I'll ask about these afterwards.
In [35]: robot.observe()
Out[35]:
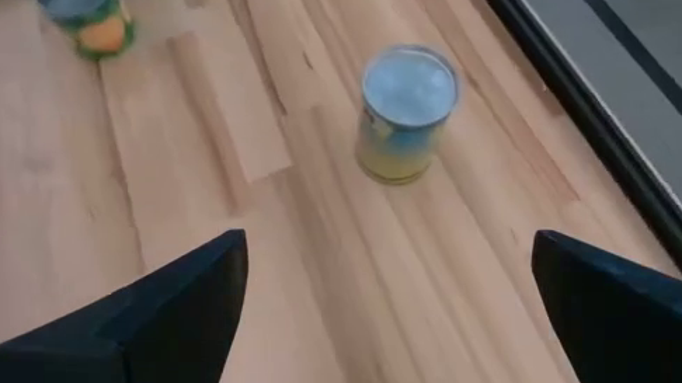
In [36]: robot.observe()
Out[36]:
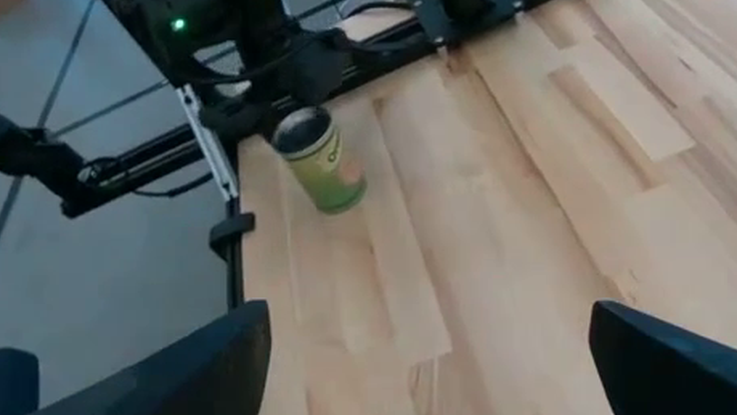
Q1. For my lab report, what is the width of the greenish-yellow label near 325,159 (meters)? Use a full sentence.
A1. The width across the greenish-yellow label near 325,159 works out to 0.060 metres.

